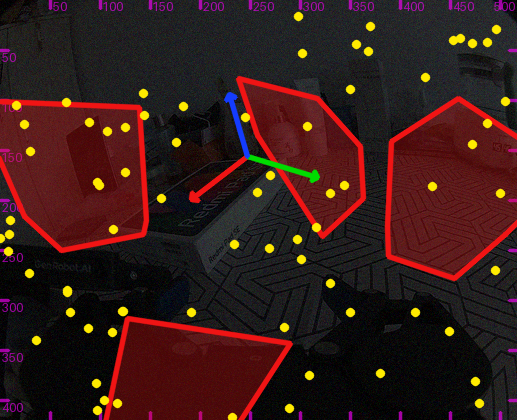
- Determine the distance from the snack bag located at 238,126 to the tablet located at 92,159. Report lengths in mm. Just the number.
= 419
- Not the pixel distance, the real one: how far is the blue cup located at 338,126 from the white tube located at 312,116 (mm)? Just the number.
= 83
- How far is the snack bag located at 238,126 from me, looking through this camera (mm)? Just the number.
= 486
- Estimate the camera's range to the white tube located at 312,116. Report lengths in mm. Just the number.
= 482
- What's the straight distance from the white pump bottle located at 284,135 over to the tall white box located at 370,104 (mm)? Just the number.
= 212
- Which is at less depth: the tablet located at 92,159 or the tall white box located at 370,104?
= tall white box
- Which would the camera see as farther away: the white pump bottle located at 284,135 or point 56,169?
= point 56,169
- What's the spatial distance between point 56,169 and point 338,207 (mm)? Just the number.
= 1116
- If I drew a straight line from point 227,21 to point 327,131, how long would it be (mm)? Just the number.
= 447
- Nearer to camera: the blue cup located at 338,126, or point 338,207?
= point 338,207
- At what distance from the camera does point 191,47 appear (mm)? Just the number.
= 594
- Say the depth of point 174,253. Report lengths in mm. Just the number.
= 258
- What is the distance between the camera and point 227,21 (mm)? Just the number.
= 516
